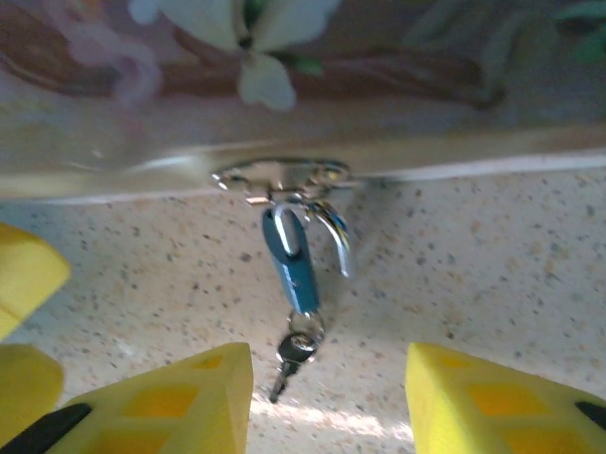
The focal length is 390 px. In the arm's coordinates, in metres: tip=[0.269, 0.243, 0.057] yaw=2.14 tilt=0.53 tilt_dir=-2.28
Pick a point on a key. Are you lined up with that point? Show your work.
Key: at (297, 348)
Spot straight below the gripper: (349, 321)
Offset right in the picture ≈ -0.020 m
Offset up in the picture ≈ -0.010 m
Picture right, in the arm's axes = (cos(yaw), sin(yaw)) = (cos(2.14), sin(2.14)) = (-0.539, 0.842)
Picture up, in the arm's axes = (-sin(yaw), cos(yaw)) = (-0.842, -0.539)
Move = offset right × picture right + offset up × picture up = -0.020 × (-0.539, 0.842) + (-0.010) × (-0.842, -0.539) = (0.019, -0.011) m
Goal = tip + move = (0.269, 0.243) + (0.019, -0.011) = (0.288, 0.232) m
Length of the move = √(0.019² + (-0.011)²) = 0.022 m
Lined up (within 0.02 m)? 0.022 ≥ 0.02, so no
